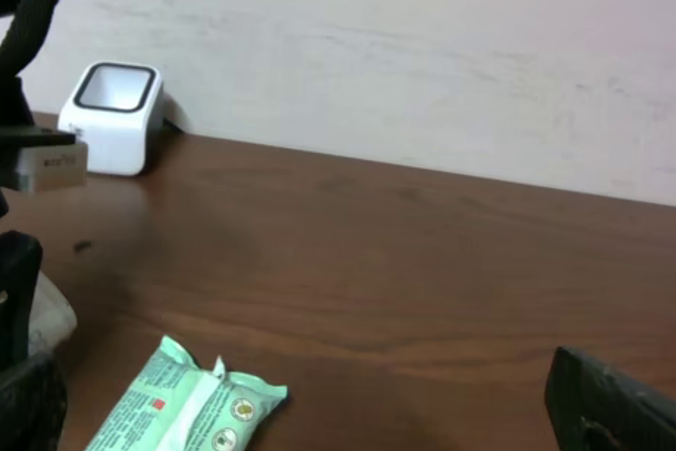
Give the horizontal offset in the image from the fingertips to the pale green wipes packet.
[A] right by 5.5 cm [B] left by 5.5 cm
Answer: [B]
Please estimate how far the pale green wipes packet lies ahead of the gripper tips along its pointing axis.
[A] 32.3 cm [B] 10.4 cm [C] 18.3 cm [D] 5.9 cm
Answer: [B]
